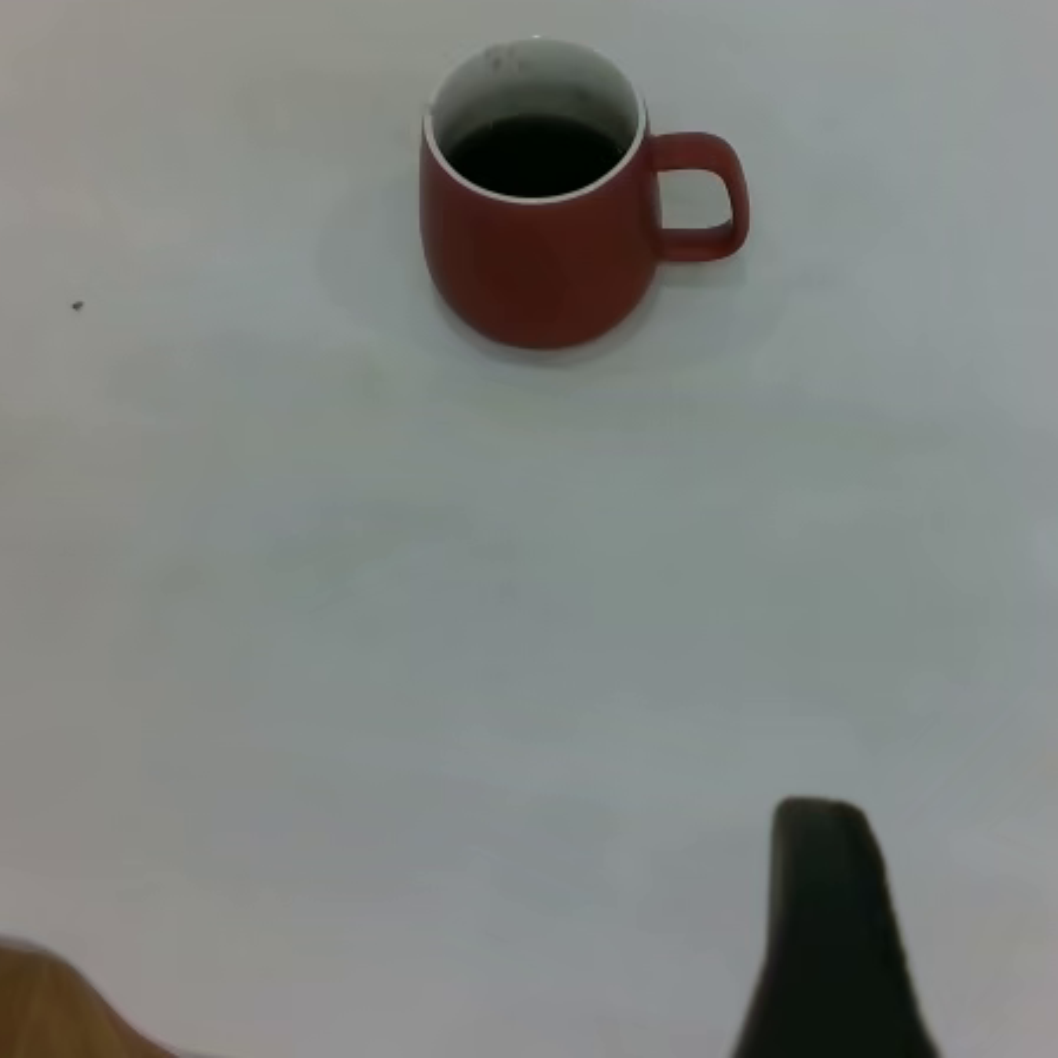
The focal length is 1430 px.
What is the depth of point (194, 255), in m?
0.603
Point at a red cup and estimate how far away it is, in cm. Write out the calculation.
Position in the image: (543, 225)
Edges: (481, 53), (637, 303)
Apparent span = √((637 - 481)² + (303 - 53)²) = 295 px
Real span ≈ 11.1 cm
Depth = focal length · real span / apparent span = 1430 · 11.1 / 295 = 53.8 cm
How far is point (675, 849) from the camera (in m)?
0.485
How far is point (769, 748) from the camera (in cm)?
50.3
